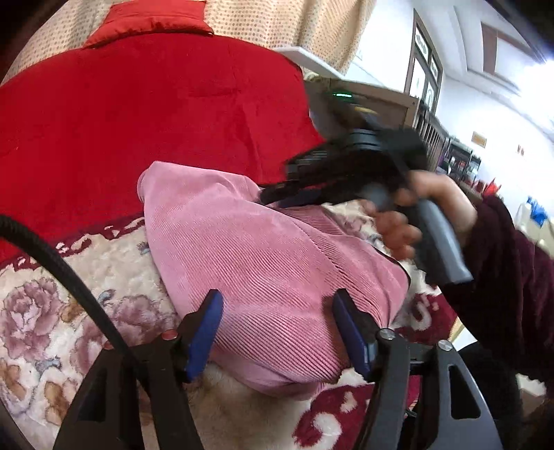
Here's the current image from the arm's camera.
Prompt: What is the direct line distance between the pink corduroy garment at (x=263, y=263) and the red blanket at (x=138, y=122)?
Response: around 17.4 inches

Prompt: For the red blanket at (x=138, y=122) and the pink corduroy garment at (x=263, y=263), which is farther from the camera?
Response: the red blanket

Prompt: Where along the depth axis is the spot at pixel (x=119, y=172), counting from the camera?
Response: around 12.8 inches

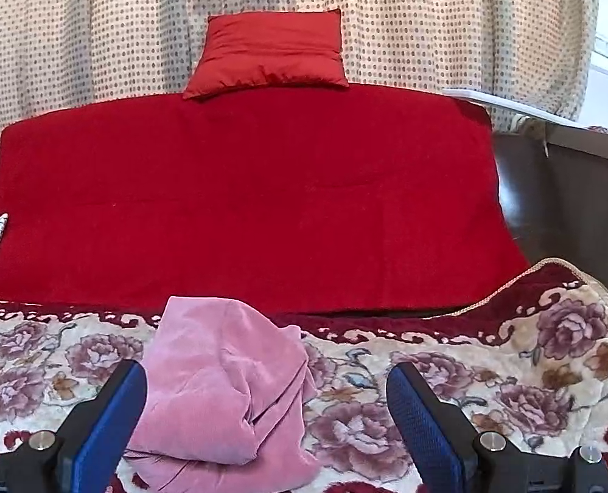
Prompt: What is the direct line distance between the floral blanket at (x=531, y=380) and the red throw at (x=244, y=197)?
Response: around 26.4 inches

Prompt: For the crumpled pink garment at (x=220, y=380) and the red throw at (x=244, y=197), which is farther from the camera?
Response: the red throw

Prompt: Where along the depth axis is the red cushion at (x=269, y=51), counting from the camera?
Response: around 35.0 inches

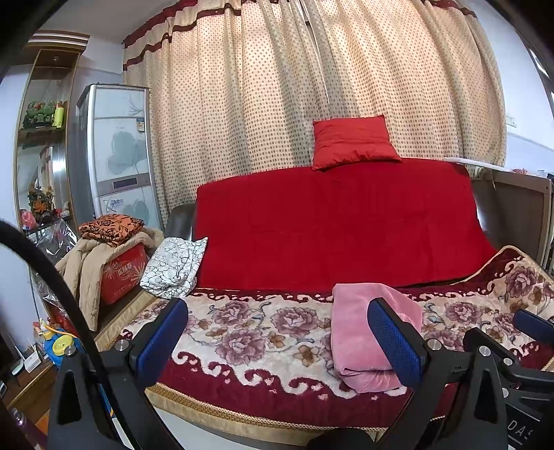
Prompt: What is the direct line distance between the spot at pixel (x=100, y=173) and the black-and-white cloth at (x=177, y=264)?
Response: around 30.3 inches

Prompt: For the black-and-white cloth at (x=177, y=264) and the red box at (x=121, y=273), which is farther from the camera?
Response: the black-and-white cloth

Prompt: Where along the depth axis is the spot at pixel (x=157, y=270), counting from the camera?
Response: around 31.8 inches

